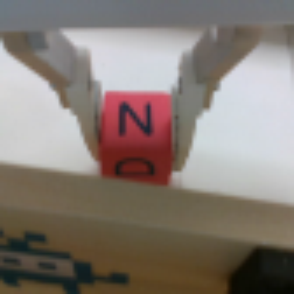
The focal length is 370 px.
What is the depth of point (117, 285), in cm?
18.3
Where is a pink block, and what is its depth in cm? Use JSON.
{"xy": [138, 134], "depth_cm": 20.0}
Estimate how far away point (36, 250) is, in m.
0.151
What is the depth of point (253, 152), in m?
0.223
